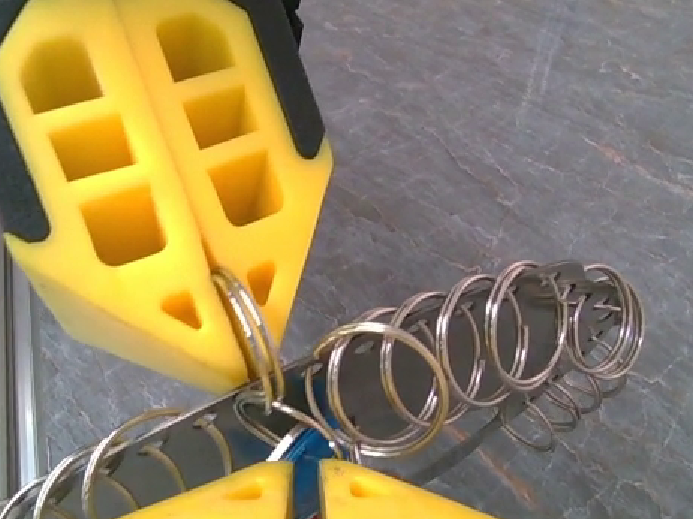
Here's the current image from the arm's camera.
1. Could you estimate how far the spot at pixel (404,255) is from the camera in inches? No need to be exact.
Depth: 14 inches.
2. Estimate the distance between the camera and the spot at pixel (183,115). (Unit: inches) No need to be exact.
I'd say 4 inches.
3. Give me the direct distance from the spot at pixel (183,115) to the spot at pixel (139,455). (Unit: inches) No need to be exact.
Approximately 3 inches.
4. So how far away from us is the spot at pixel (458,38) in this picture in inches? No need to be exact.
The camera is 22 inches from the spot at pixel (458,38).
5. Which sits closer to the camera, the spot at pixel (505,111) or the spot at pixel (511,440), in this frame?
Going with the spot at pixel (511,440).
6. Which of these is closer to the viewer: the spot at pixel (139,455) or the spot at pixel (75,304)?
I'd say the spot at pixel (75,304).
7. Give the 3D distance separating the spot at pixel (404,255) and the spot at pixel (458,38). (Unit: inches) No need to be exact.
Approximately 12 inches.
8. If you stretched a string from the spot at pixel (505,111) straight to the spot at pixel (75,304), how long would it be in inches? No need to be exact.
17 inches
